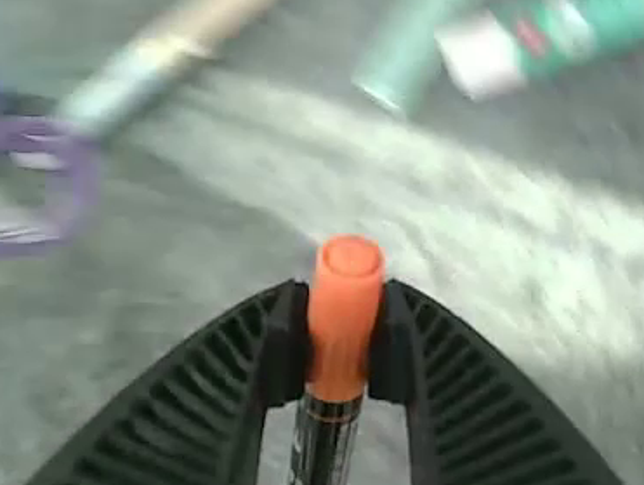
What's the camera depth reading for the marker at 341,318? No need to be exact. Answer: It's about 123 mm away.
The green-white tube at 570,25 is less than 200 mm from camera, true? Answer: No.
What's the camera depth reading for point 400,169? No need to be exact. Answer: Maybe 279 mm.
What's the distance to point 575,367 from the camera position? No need to be exact. Answer: It's roughly 262 mm from the lens.
point 617,233 vs point 26,318, which is further away Answer: Point 26,318 is more distant.
nearer the camera? point 243,372 or point 525,155 Answer: Point 243,372 is the nearer one.
